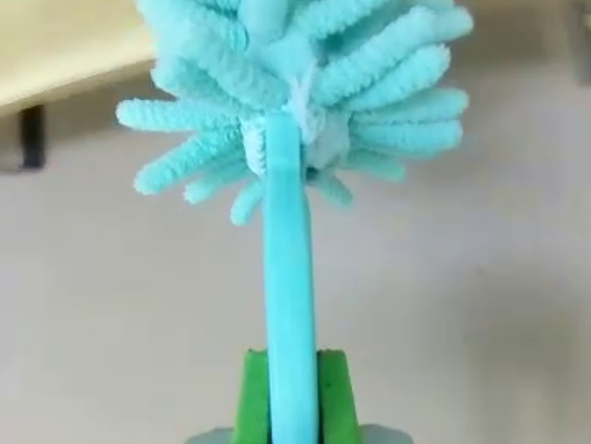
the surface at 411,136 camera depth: 15 centimetres
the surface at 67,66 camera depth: 23 centimetres
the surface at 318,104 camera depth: 13 centimetres
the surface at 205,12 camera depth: 13 centimetres
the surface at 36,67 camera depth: 23 centimetres
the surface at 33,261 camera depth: 44 centimetres
